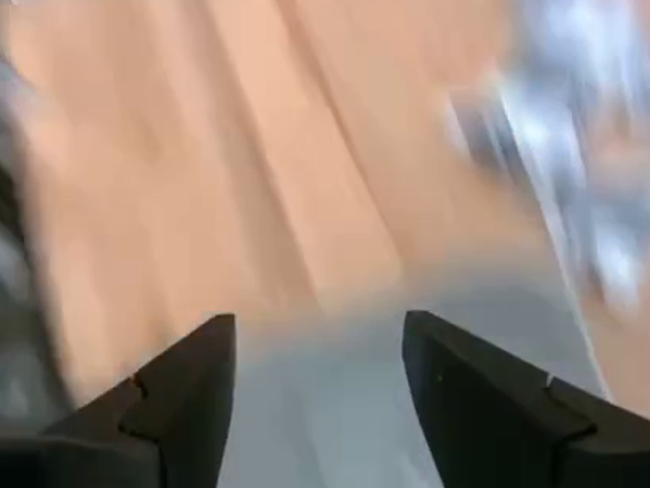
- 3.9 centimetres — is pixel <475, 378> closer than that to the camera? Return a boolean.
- False
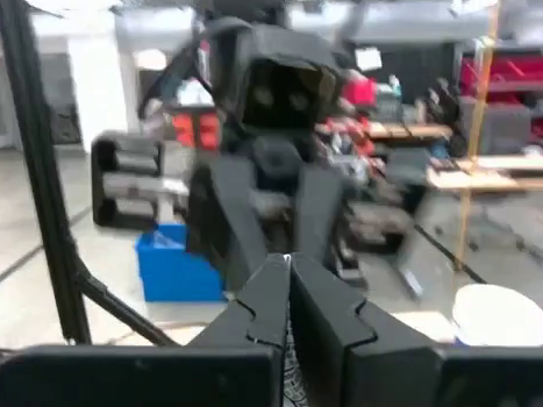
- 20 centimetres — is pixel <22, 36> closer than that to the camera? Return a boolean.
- False
